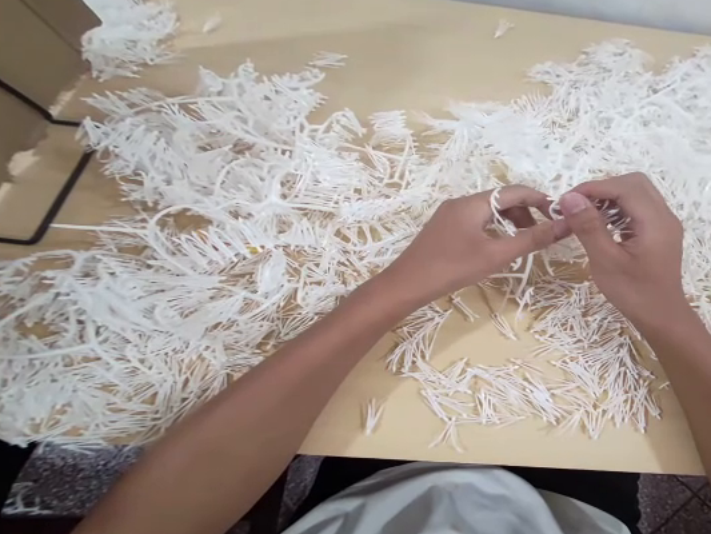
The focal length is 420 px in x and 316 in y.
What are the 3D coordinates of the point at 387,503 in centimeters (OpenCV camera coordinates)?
(2.6, 27.4, 35.8)

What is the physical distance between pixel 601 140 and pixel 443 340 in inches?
11.21

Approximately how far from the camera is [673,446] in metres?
0.250

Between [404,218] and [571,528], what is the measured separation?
1.290ft

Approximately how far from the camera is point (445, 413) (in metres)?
0.290

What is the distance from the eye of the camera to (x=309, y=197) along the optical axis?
1.164 ft

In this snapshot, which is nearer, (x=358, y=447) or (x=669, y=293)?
(x=669, y=293)

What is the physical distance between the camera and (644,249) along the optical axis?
8.74 inches

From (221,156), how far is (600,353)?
1.157 ft

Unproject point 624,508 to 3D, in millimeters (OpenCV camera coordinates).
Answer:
(274, 336, 364)

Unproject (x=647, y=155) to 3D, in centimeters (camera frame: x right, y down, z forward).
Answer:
(26.3, -13.8, 34.2)

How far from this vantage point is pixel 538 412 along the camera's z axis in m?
0.277

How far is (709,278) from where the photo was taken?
295mm

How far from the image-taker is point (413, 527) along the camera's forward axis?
1.111 ft

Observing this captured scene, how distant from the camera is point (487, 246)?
252mm

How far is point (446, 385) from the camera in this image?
0.299 metres

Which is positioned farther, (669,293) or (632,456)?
(632,456)

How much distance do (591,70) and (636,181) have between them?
0.913 feet

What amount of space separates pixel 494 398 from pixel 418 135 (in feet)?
1.000

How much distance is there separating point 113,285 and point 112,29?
13.07 inches
